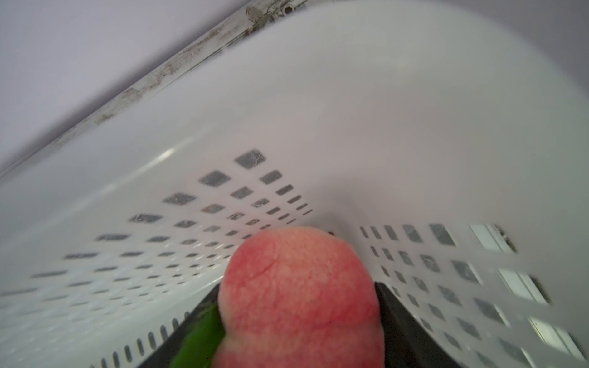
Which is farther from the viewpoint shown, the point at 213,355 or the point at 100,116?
the point at 100,116

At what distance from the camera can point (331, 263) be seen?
7.4cm

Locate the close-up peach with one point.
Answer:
[301, 297]

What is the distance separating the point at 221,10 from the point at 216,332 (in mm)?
189

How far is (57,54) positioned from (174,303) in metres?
0.16

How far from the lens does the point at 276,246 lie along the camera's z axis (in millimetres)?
77

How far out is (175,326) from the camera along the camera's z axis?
0.14 metres

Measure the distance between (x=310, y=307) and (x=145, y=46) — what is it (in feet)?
0.61

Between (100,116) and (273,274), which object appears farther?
(100,116)

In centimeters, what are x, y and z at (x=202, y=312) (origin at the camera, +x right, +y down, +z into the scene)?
(-3.2, 4.2, 7.5)

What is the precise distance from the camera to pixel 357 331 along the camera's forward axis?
6.6 cm

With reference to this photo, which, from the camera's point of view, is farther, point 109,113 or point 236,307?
point 109,113

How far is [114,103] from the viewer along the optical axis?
0.16 meters

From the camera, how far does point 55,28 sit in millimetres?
121

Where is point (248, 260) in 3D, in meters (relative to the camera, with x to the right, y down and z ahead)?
(-0.016, 0.025, 0.075)

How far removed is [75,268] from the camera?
0.210ft

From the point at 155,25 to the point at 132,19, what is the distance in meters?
0.01

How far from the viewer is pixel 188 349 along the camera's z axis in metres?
0.06
